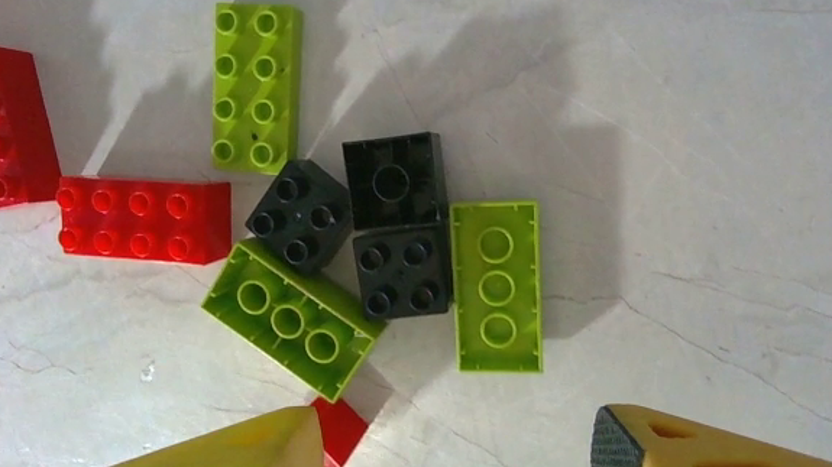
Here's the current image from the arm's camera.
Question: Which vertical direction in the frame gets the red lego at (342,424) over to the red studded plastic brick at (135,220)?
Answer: Up.

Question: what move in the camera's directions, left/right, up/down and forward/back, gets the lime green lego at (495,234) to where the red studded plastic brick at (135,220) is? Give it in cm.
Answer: Left by 14 cm; up by 1 cm; forward by 1 cm.

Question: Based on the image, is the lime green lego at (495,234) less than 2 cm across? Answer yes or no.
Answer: No.

